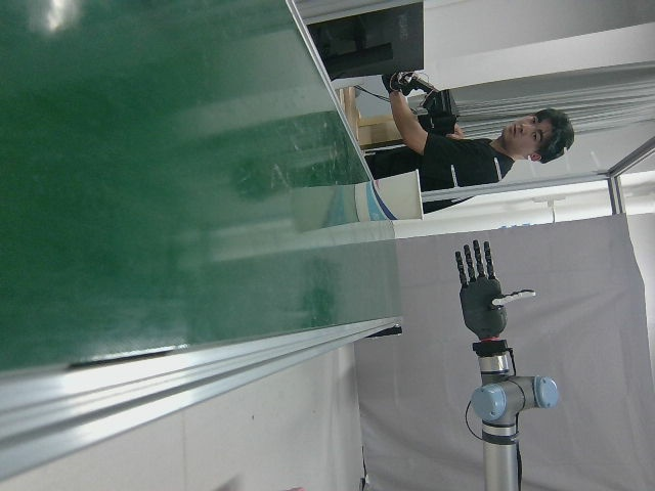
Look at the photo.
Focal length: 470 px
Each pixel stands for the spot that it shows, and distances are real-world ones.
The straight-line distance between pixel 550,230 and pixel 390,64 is 0.78 m.
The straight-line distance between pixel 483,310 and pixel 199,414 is 0.91 m.
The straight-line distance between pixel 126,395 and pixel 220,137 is 0.12 m.
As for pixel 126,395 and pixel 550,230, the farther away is pixel 550,230.
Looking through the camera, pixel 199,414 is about 0.57 m away.
